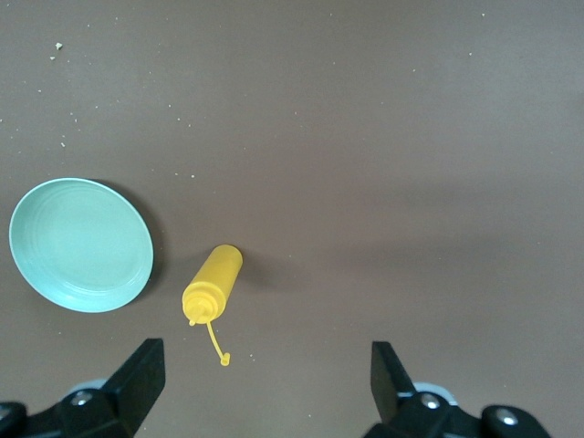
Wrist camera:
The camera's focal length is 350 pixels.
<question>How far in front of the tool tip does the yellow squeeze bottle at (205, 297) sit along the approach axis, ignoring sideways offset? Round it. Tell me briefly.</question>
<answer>21 cm.</answer>
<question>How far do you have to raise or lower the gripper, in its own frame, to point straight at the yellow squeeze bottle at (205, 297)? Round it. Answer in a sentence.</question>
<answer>You'd move 5 cm down.</answer>
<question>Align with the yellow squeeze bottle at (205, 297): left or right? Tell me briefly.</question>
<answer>Left, I think.</answer>
